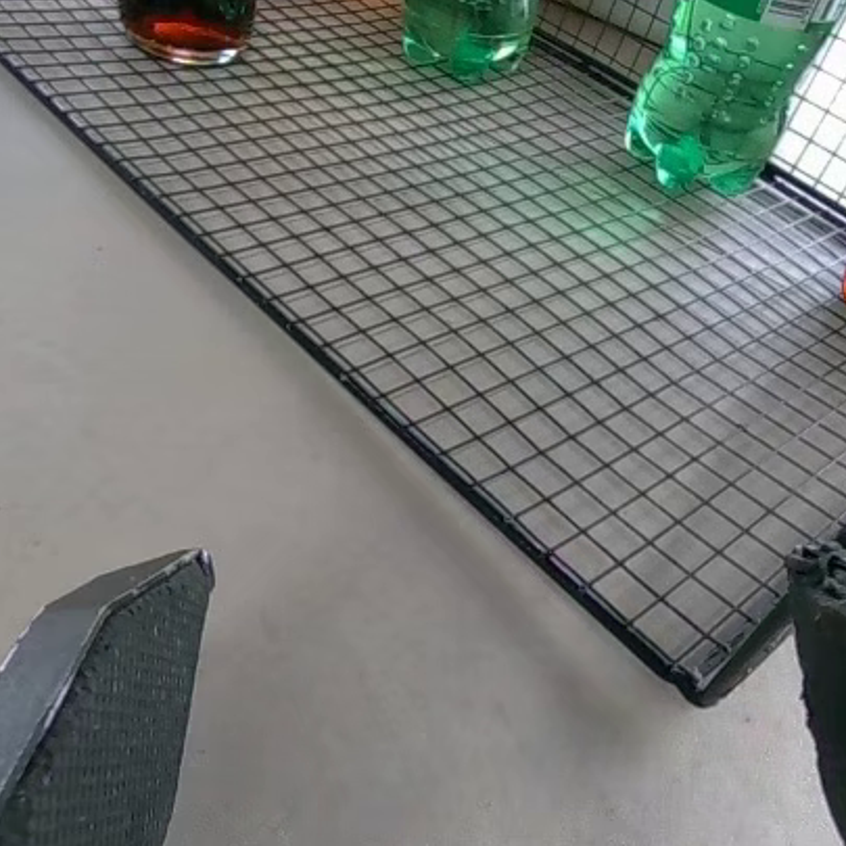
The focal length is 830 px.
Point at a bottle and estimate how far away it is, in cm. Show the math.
Position in the image: (711, 101)
Opposite edges: (665, 47), (786, 109)
Apparent size = √((786 - 665)² + (109 - 47)²) = 136 px
Actual size ≈ 5.2 cm
Depth = focal length × actual size / apparent size = 830 × 5.2 / 136 = 31.7 cm
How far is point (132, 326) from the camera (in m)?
0.20
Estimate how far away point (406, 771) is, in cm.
14.0
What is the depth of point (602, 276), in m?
0.28
